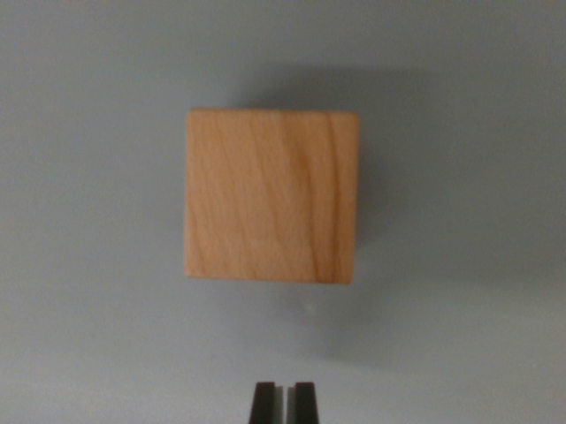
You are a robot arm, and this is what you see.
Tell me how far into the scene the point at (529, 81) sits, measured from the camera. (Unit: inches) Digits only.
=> 6.9
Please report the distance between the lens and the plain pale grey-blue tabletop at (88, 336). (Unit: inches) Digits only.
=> 7.2
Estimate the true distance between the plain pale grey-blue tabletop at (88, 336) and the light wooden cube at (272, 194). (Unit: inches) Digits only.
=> 3.6
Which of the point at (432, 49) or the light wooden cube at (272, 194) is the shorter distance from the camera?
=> light wooden cube at (272, 194)
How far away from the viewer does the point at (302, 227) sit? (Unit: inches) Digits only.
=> 5.4
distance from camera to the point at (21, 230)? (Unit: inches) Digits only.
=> 7.1
